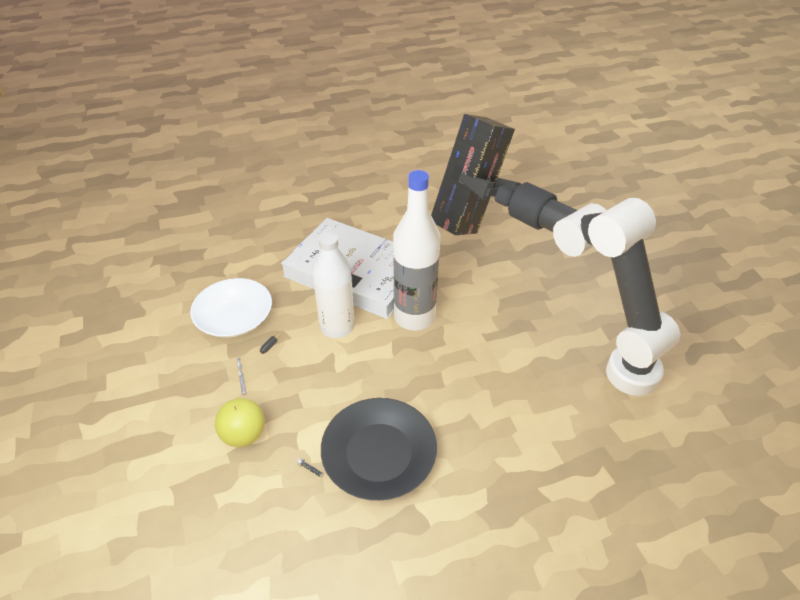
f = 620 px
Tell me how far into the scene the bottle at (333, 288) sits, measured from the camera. 100.5 centimeters
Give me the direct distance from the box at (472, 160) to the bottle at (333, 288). 33.9 centimeters
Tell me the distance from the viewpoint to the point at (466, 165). 110.2 centimeters
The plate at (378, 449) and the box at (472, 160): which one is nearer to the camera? The plate
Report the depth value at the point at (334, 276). 99.0 centimeters
